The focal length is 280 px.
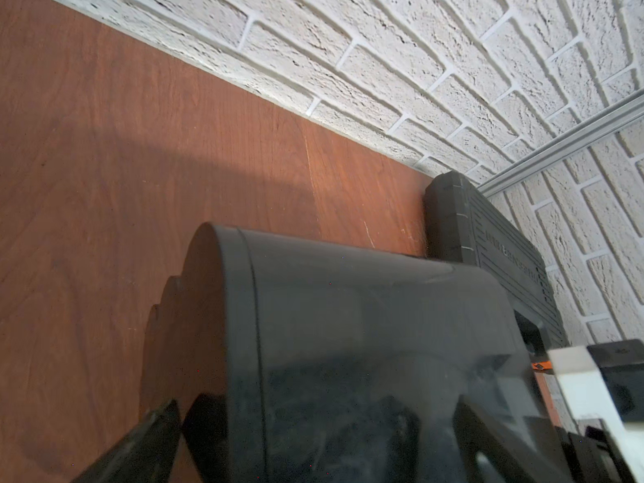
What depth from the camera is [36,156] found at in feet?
0.710

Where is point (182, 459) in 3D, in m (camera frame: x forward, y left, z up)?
(0.084, 0.043, -0.064)

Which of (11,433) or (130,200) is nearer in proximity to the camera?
(11,433)

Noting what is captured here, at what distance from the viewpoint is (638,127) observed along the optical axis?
57.9 centimetres

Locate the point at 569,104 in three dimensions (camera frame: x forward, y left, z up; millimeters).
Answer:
(562, -494, 254)

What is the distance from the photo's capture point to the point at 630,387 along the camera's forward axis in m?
0.156

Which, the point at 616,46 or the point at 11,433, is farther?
the point at 616,46

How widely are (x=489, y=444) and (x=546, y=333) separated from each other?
582 millimetres

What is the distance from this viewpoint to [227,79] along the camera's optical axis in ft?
1.304

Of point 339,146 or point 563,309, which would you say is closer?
point 339,146

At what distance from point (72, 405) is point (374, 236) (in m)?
0.374

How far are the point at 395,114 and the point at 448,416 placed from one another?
496mm

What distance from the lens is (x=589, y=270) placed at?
61.1 cm

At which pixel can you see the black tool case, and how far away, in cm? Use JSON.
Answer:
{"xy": [506, 255], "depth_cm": 53.1}

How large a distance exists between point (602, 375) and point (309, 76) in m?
0.439

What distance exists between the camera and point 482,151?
651 mm

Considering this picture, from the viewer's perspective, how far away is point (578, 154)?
649 mm

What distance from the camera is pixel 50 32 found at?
260 millimetres
